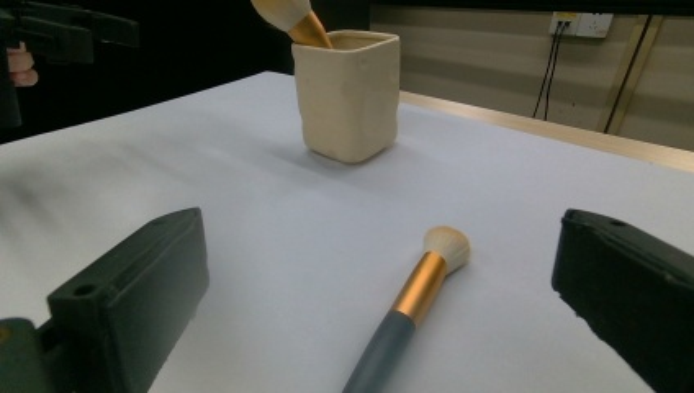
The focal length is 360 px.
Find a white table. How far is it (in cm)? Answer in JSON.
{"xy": [246, 154], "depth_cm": 38.1}
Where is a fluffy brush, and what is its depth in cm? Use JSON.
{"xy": [292, 18], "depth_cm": 30.5}
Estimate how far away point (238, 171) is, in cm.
35.2
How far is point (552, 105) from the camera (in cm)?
131.7
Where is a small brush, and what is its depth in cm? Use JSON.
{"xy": [414, 298], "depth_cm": 19.0}
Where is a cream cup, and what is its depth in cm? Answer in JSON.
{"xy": [347, 94], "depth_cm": 30.4}
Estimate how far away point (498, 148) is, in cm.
36.5
